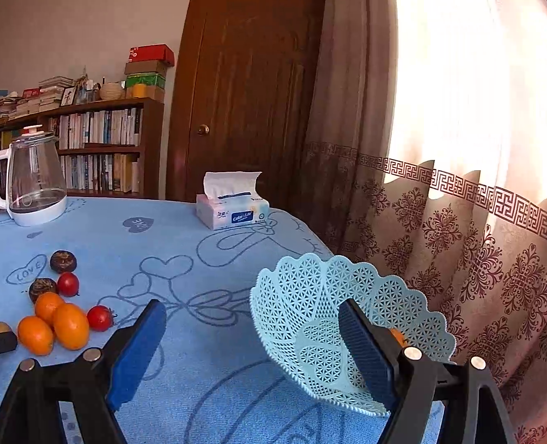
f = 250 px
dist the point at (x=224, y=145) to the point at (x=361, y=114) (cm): 78.6
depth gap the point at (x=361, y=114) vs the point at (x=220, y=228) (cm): 51.1
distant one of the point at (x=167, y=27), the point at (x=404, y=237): point at (x=167, y=27)
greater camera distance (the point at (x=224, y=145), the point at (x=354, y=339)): point at (x=224, y=145)
